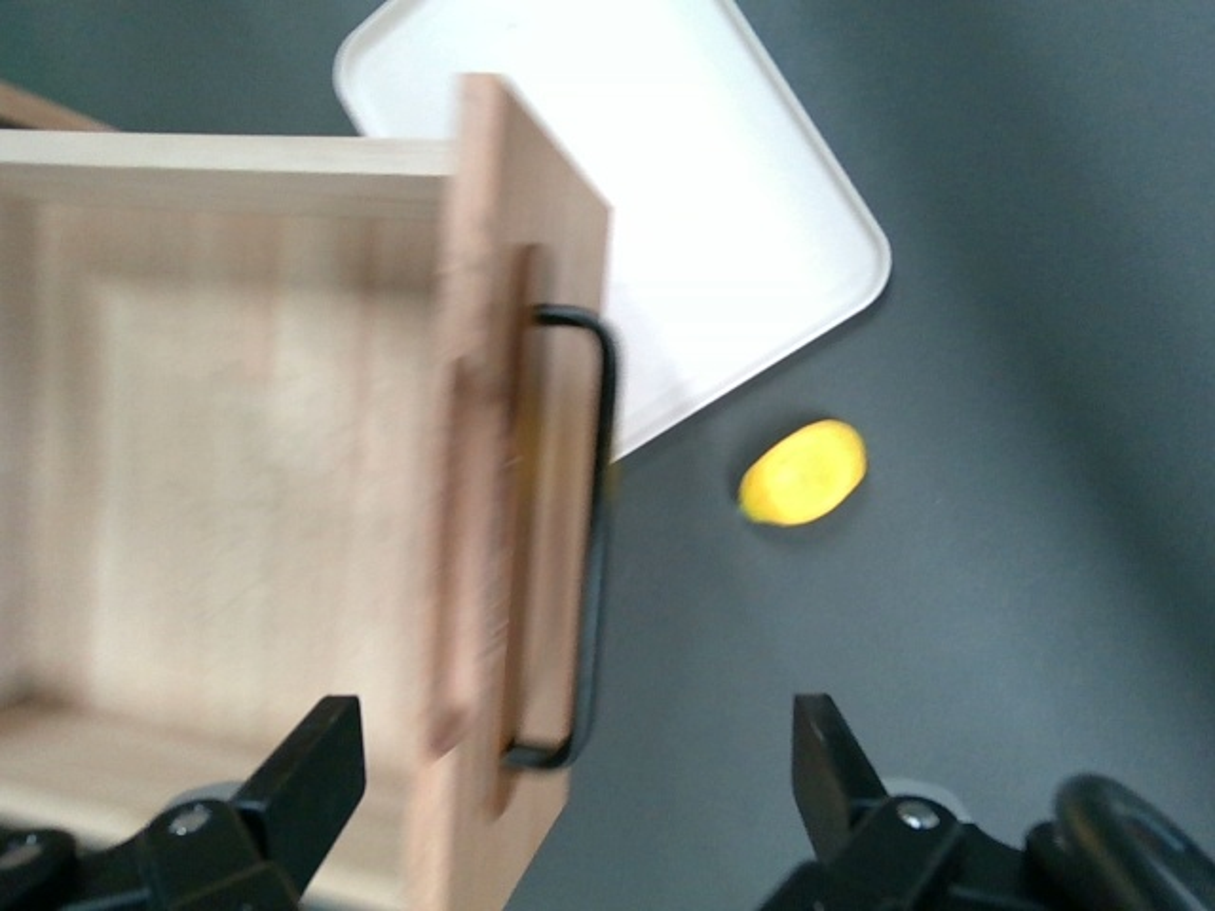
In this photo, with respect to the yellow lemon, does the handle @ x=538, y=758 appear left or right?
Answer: left
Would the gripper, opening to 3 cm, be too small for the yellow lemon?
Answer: Yep
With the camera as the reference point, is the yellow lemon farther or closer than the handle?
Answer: farther
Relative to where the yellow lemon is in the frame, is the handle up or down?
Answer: down
